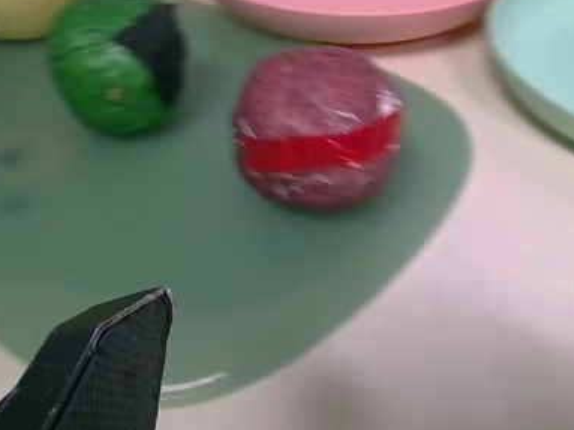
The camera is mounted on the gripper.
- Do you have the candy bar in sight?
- No
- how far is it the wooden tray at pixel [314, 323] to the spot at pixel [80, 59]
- I don't see the wooden tray anywhere in the frame.
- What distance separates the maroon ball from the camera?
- 19.4 cm
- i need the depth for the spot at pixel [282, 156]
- 19.9 cm
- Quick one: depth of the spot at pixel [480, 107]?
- 27.6 cm
